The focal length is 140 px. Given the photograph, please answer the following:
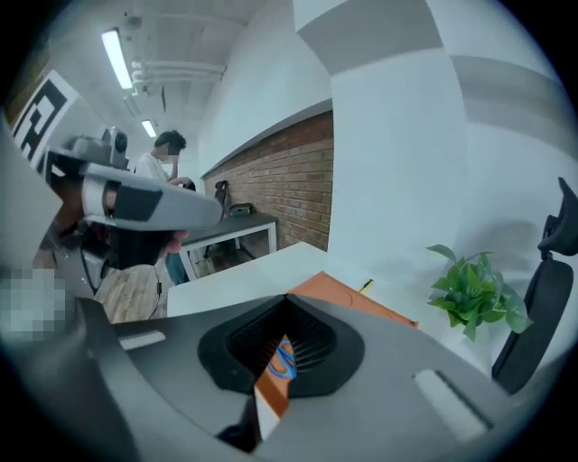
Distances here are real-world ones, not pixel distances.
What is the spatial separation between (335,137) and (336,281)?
478 mm

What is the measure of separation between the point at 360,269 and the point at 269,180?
1027 mm

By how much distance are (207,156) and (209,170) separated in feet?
1.03

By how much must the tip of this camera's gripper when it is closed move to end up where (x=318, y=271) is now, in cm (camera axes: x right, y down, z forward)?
(11.4, 9.9, 36.9)

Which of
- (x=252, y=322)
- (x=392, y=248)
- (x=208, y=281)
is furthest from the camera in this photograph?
(x=208, y=281)

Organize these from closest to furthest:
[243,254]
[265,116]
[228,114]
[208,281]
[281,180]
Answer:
[208,281], [265,116], [281,180], [228,114], [243,254]

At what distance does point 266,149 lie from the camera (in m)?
1.09

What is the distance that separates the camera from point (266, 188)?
4.090 feet

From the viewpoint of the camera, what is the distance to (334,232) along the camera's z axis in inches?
21.11

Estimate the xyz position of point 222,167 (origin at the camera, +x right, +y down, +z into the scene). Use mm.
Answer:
(-1233, -1154, 2270)

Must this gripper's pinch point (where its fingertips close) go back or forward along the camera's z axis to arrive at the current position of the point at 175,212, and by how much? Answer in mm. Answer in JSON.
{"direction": "back", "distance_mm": 30}

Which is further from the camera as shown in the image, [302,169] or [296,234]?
[296,234]

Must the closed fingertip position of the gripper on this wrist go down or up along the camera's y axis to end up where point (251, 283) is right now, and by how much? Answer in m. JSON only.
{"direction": "down", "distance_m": 0.125}

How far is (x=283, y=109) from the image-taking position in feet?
2.10

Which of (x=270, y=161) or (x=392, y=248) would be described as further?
(x=270, y=161)

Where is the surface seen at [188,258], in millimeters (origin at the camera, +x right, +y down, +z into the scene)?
(-688, 201, 800)

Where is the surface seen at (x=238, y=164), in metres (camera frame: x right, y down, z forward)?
(-0.664, -0.859, 1.654)

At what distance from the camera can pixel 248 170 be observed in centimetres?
146.1

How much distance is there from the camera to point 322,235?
0.86 meters

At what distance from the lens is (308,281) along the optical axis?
0.31m

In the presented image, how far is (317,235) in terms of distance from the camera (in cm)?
89.5

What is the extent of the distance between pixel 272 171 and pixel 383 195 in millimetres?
954

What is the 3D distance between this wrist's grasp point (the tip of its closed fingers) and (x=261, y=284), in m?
0.34

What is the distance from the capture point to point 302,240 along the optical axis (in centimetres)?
103.1

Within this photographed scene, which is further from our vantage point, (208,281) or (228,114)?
(228,114)

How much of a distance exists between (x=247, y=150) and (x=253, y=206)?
651mm

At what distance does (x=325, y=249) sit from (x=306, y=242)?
17.2cm
